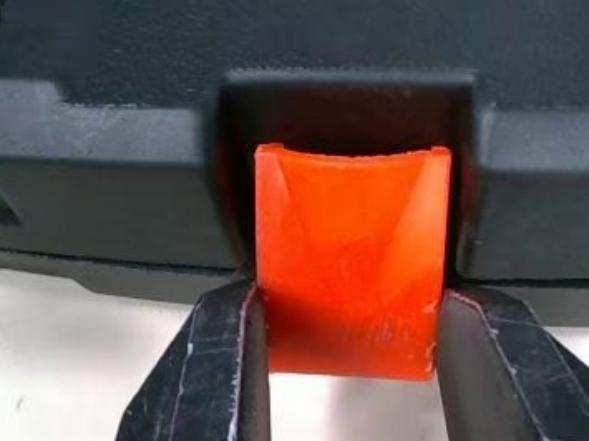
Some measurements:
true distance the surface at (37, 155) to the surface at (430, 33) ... 2.3 inches
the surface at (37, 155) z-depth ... 3.7 inches
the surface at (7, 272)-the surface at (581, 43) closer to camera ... The surface at (581, 43)
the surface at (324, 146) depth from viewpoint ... 3.9 inches
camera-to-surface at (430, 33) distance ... 3.6 inches
